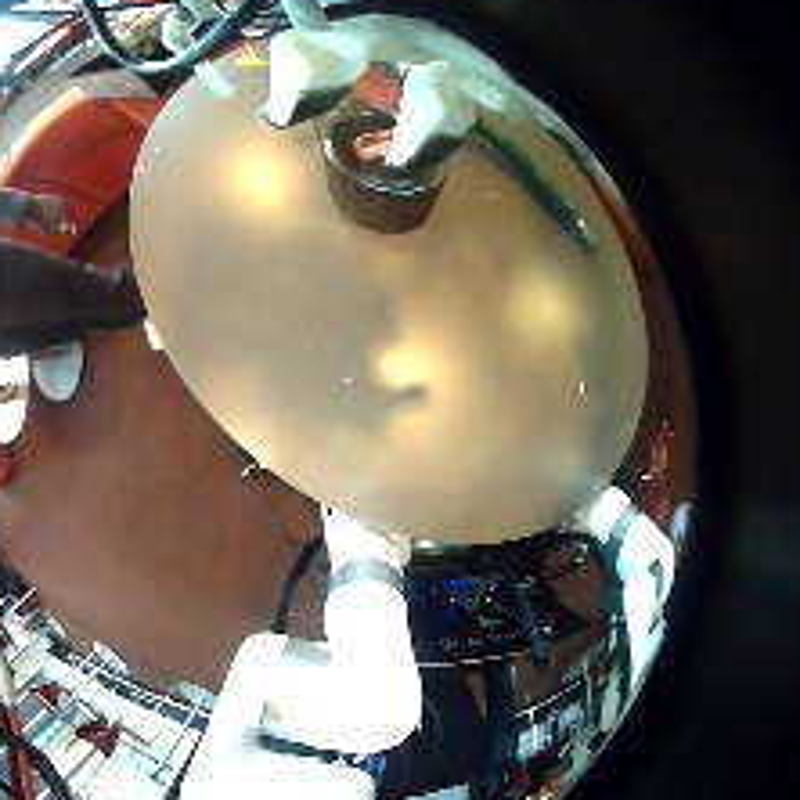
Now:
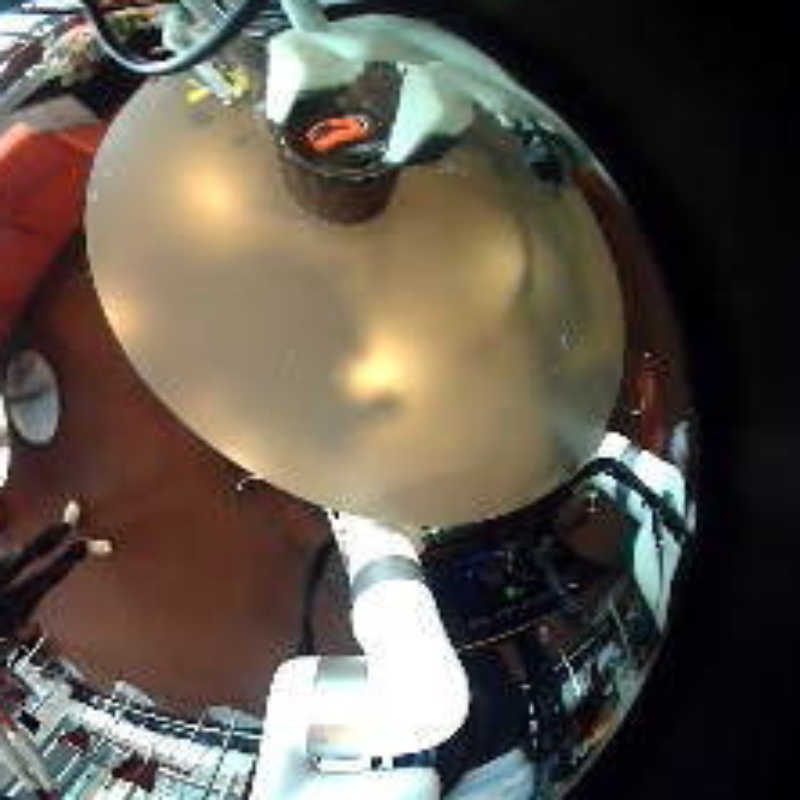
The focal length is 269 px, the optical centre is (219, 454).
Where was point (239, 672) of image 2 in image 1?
[213, 652]
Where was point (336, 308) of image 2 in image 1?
[361, 312]
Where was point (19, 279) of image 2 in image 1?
[58, 238]
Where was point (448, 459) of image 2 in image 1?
[446, 477]
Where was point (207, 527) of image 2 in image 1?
[206, 507]
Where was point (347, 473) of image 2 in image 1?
[348, 473]
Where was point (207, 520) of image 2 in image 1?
[208, 500]
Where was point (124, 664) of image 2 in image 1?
[105, 628]
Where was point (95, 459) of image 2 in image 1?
[108, 424]
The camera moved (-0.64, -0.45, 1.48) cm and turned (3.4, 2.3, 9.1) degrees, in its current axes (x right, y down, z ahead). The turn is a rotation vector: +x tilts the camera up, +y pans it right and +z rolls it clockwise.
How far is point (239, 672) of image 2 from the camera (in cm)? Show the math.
In image 1: (213, 652)
Lens distortion: too large to triangulate
Depth by eye ≈ 162.1 cm
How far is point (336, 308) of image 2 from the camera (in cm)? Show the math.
In image 1: (361, 312)
Lens distortion: too large to triangulate
Depth by eye ≈ 24.8 cm
